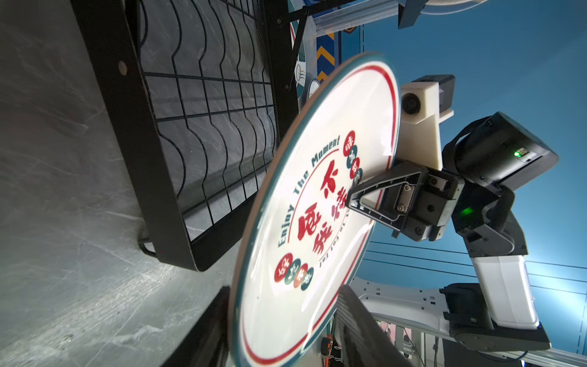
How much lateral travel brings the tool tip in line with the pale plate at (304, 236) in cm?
Right: 1.2 cm.

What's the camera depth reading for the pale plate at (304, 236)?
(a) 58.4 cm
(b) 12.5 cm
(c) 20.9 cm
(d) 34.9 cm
b

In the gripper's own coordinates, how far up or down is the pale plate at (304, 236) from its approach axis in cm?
Up: 0.3 cm.

